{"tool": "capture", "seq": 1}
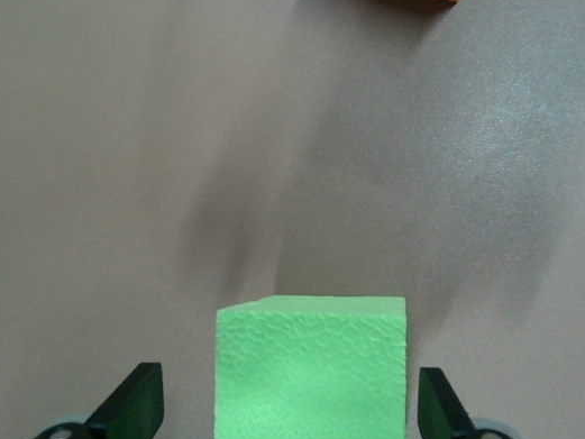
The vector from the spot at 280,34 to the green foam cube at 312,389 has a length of 15.9 centimetres.
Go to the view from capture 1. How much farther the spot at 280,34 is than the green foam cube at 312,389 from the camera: 7.4 centimetres.
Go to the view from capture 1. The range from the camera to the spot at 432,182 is 18.7 centimetres.
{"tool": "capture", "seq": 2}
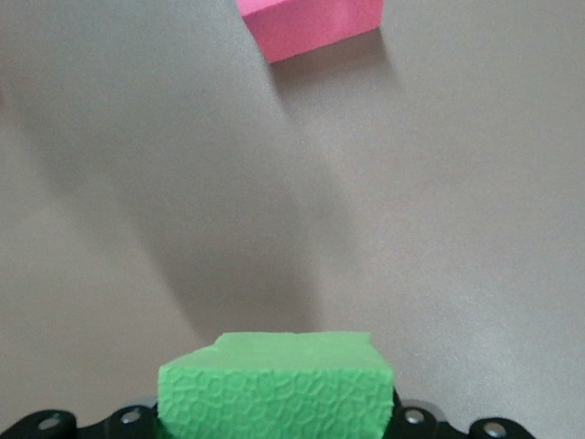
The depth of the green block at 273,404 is 11.0 centimetres.
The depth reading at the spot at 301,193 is 22.9 centimetres.
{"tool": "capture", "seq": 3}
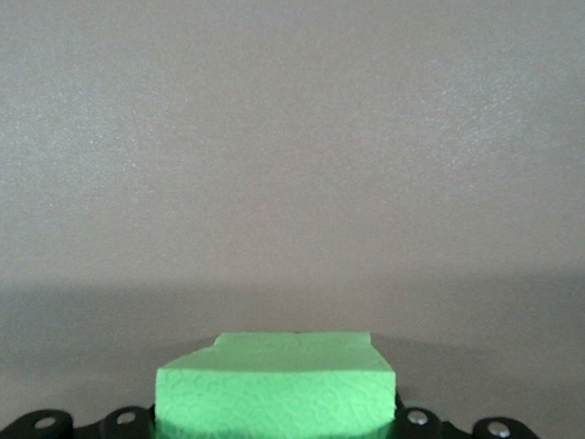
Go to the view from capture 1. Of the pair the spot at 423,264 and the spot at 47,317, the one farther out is the spot at 47,317.
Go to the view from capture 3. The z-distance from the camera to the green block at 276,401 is 11.0 centimetres.
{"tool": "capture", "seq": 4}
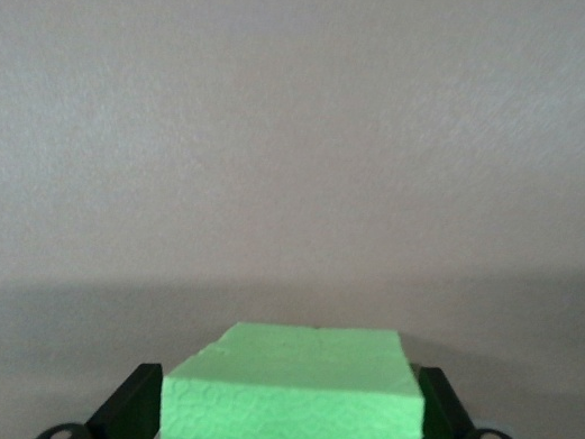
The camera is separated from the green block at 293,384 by 10.0 centimetres.
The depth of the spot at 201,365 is 11.1 centimetres.
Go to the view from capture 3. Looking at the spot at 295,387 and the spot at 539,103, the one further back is the spot at 539,103.
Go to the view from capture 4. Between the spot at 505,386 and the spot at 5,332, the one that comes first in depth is the spot at 505,386.
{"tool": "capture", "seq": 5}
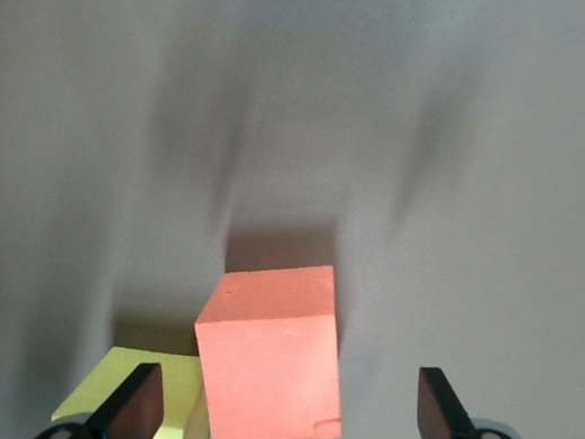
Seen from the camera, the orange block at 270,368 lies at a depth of 18.1 centimetres.
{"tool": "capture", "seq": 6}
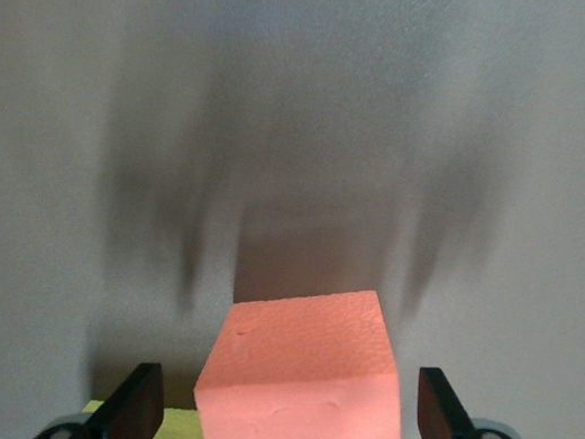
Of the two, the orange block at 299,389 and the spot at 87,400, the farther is the spot at 87,400.
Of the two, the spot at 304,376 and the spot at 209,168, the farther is the spot at 209,168.
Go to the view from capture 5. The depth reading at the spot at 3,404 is 27.0 centimetres.
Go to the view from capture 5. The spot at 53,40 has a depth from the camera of 21.7 centimetres.
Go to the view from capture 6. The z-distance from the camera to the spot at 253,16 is 15.5 centimetres.
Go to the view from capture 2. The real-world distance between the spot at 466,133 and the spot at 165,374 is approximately 18.1 centimetres.
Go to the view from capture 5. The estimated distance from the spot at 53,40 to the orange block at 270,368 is 18.6 centimetres.
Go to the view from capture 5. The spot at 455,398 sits 12.4 centimetres from the camera.
